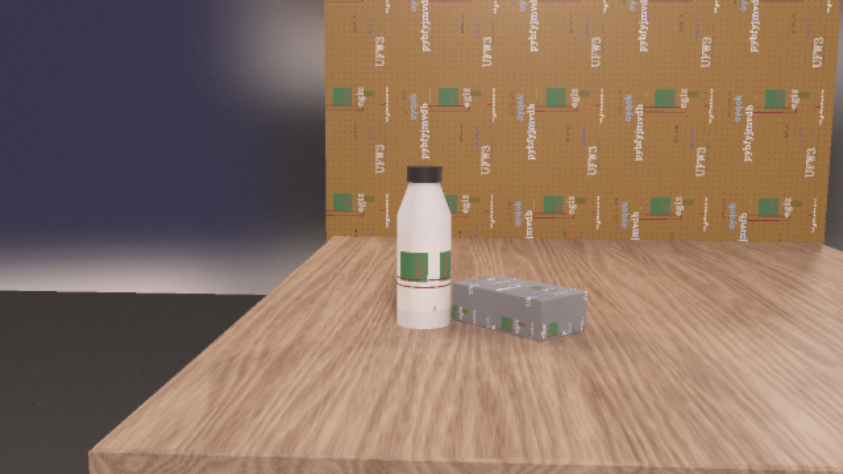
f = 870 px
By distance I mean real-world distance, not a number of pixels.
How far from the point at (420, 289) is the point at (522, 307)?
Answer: 3.4 inches.
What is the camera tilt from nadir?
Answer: 82°.
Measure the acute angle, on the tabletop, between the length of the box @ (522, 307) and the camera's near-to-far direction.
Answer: 42°.
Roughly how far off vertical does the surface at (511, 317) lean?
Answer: 0°.
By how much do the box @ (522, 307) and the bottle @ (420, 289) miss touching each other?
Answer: 0.2 inches.
